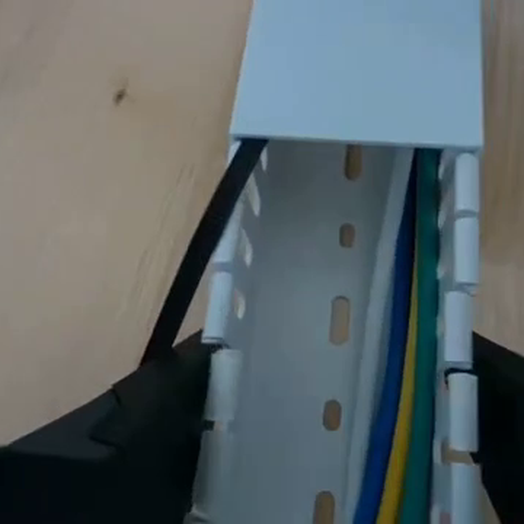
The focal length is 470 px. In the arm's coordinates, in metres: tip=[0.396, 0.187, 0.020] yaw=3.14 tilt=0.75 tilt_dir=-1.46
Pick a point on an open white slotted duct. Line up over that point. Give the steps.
Open white slotted duct: at (335, 291)
Where the gripper would land: (341, 361)
Offset right in the picture ≈ 0.000 m
Offset up in the picture ≈ 0.019 m
Picture right, in the arm's axes = (cos(yaw), sin(yaw)) = (cos(3.14), sin(3.14)) = (-1.000, 0.002)
Picture up, in the arm's axes = (-sin(yaw), cos(yaw)) = (-0.002, -1.000)
Move = offset right · picture right + offset up · picture up = 0.000 · (-1.000, 0.002) + 0.019 · (-0.002, -1.000) = (0.000, -0.019) m
Target = tip + move = (0.396, 0.187) + (0.000, -0.019) = (0.396, 0.168) m
Length of the move = √(0.000² + (-0.019)²) = 0.019 m
Lined up already (within 0.02 m)? 0.019 < 0.02, so yes
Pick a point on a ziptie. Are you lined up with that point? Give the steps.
Ziptie: at (208, 249)
Where the gripper would land: (341, 361)
Offset right in the picture ≈ -0.024 m
Offset up in the picture ≈ 0.015 m
Picture right, in the arm's axes = (cos(yaw), sin(yaw)) = (cos(3.14), sin(3.14)) = (-1.000, 0.002)
Picture up, in the arm's axes = (-sin(yaw), cos(yaw)) = (-0.002, -1.000)
Move = offset right · picture right + offset up · picture up = -0.024 · (-1.000, 0.002) + 0.015 · (-0.002, -1.000) = (0.024, -0.015) m
Target = tip + move = (0.396, 0.187) + (0.024, -0.015) = (0.420, 0.172) m
Length of the move = √(0.024² + (-0.015)²) = 0.028 m
Lined up (within 0.02 m)? 0.028 ≥ 0.02, so no
